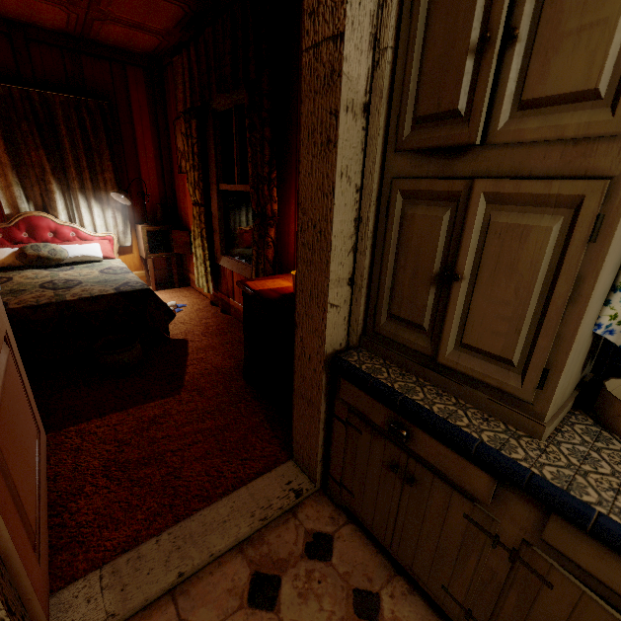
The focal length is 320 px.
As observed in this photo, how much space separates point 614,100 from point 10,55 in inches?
201

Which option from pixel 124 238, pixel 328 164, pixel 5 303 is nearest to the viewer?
pixel 328 164

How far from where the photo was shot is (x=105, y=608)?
1123 mm

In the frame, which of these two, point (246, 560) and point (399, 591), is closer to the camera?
point (399, 591)

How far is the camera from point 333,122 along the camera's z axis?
1062 mm

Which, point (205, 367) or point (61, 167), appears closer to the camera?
point (205, 367)

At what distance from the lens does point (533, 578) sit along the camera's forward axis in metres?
0.83

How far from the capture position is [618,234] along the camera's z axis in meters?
0.71

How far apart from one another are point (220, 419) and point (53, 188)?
3593 mm

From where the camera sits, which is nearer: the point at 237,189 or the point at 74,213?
the point at 237,189

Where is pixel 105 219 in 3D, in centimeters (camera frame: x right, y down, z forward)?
(-270, -119, 417)

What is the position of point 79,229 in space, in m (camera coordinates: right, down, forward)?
(-2.88, -1.01, 3.95)

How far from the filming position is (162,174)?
4488 mm

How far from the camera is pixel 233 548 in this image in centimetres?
135

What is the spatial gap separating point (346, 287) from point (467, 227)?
0.51 m

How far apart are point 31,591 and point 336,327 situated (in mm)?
1328

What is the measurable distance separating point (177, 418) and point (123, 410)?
389 millimetres

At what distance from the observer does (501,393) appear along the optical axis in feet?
3.17

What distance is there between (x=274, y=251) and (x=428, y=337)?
1.67 metres

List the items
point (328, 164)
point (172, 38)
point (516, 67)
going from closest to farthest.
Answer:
point (516, 67)
point (328, 164)
point (172, 38)

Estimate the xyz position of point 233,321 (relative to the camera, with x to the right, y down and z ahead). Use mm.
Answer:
(-888, 125, 3650)

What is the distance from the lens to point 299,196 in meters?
1.28

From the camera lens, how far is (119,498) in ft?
5.09
